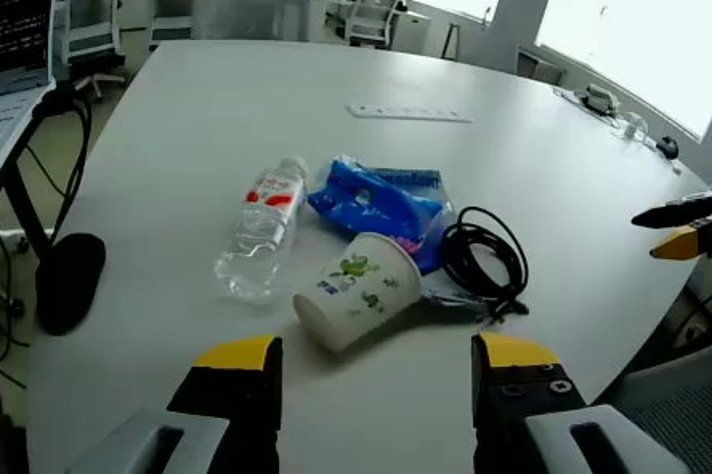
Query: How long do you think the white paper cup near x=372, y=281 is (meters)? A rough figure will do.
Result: 0.09m
